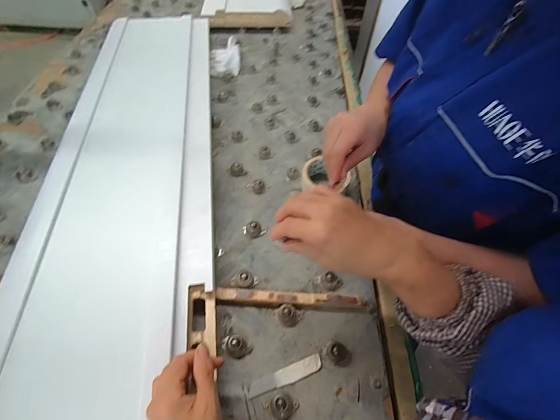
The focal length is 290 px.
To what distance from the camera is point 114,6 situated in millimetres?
1013

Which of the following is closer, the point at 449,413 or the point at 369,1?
the point at 449,413

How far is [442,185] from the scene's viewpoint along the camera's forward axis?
1.053ft

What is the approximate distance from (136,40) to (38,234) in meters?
0.582

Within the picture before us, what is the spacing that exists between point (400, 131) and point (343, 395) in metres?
0.354

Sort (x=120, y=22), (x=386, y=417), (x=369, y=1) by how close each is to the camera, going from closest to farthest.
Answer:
(x=386, y=417), (x=120, y=22), (x=369, y=1)

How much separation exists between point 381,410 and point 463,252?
0.760 ft

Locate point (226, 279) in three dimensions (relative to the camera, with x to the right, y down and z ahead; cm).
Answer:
(-8.8, 11.4, 47.2)

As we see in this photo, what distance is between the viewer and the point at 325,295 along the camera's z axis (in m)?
0.447

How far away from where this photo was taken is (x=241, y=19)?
3.095 ft

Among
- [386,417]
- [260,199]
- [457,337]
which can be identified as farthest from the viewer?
[260,199]

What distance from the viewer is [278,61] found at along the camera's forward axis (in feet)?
2.791

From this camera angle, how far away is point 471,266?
0.311 meters

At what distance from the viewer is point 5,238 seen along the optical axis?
49.3cm

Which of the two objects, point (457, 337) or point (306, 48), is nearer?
point (457, 337)

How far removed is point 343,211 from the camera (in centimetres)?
27.6

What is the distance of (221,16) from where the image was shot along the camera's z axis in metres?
0.933

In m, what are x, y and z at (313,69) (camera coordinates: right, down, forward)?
(0.097, -0.405, 0.831)

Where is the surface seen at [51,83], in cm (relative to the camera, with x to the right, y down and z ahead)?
(-60.0, -33.2, 75.3)

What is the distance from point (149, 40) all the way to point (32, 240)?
60.1 cm

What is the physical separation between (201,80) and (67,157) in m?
0.348

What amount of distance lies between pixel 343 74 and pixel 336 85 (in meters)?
0.092

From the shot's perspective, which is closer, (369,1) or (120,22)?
(120,22)
